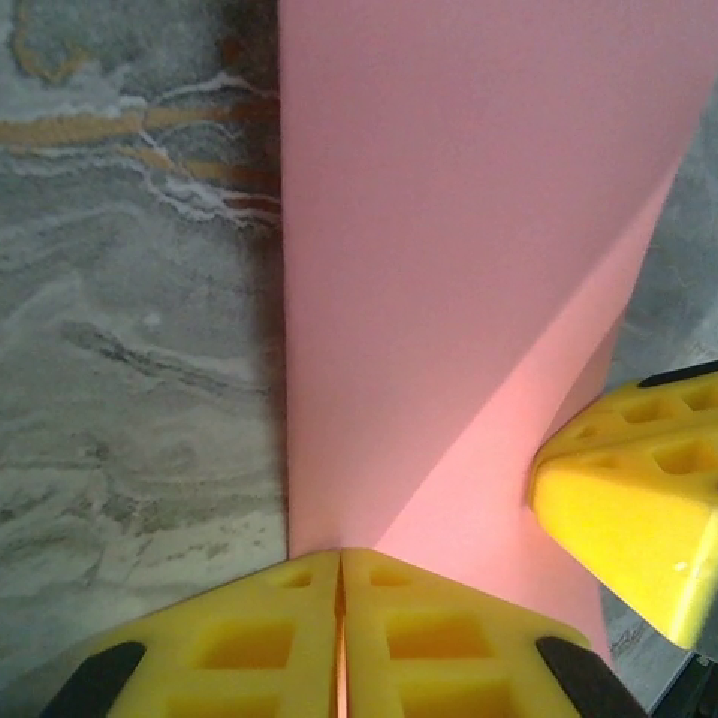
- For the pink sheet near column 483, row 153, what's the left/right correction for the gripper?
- right: 23 mm
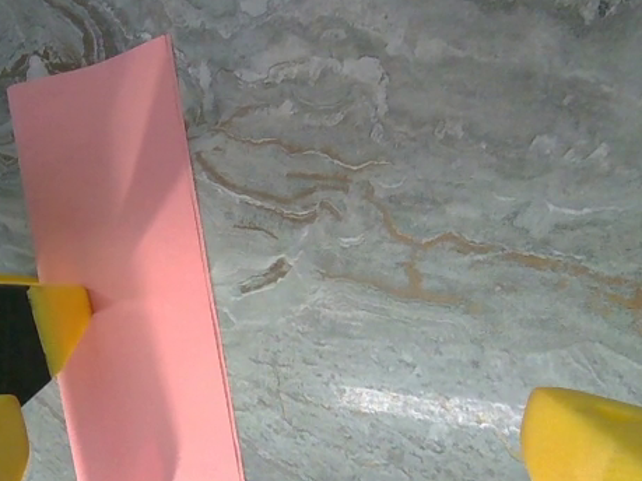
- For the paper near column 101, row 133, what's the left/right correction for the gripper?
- left: 70 mm
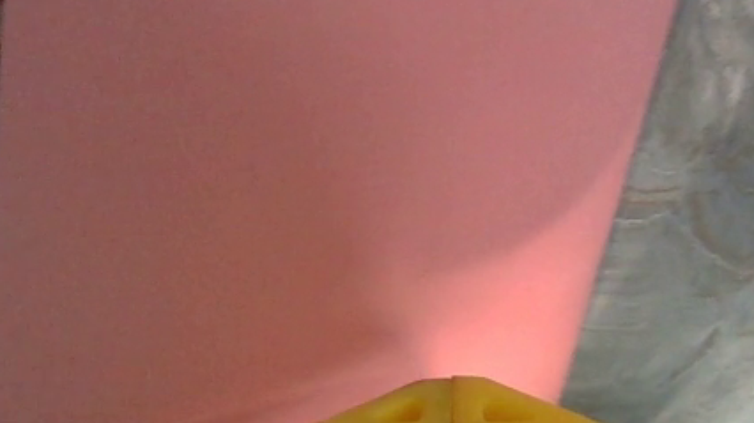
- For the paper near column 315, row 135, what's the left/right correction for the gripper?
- left: 17 mm
